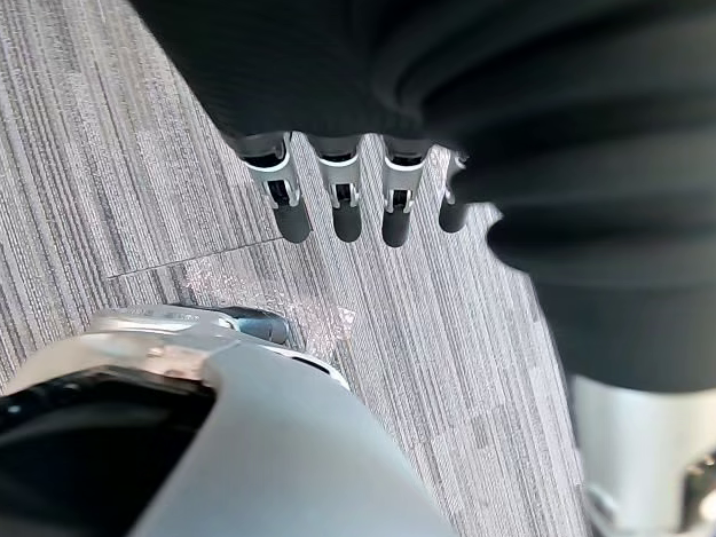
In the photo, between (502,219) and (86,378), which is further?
(86,378)

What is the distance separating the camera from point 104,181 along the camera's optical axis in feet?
1.688

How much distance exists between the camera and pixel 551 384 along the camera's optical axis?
0.755 meters

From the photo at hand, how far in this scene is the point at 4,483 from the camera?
87 millimetres

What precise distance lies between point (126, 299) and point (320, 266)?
0.970ft

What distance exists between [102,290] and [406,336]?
49.2cm

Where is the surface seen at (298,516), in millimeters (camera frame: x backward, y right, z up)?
(-69, -12, -50)

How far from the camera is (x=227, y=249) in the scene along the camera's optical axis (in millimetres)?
564

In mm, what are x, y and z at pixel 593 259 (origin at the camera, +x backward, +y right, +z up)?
(-52, 36, 1)

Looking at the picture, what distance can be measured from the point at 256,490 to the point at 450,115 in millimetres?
82

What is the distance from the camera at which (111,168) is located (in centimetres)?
51.6

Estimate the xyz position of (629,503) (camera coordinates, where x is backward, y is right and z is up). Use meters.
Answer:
(-0.061, 0.050, -0.043)

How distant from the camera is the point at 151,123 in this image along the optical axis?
526 millimetres

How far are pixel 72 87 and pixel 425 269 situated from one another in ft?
1.975

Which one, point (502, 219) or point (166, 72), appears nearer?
point (502, 219)

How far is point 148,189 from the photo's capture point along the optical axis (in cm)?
53.1

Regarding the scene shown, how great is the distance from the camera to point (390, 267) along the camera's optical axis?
2.068ft

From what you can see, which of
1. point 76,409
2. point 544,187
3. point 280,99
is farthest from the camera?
point 76,409

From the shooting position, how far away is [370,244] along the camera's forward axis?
2.035 feet

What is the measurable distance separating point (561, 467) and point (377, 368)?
0.532 metres

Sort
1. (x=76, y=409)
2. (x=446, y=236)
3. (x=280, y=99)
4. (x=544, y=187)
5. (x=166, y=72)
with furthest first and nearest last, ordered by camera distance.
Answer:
(x=446, y=236), (x=166, y=72), (x=76, y=409), (x=280, y=99), (x=544, y=187)

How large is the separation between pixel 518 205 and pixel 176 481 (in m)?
0.086

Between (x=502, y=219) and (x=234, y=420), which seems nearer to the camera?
(x=502, y=219)
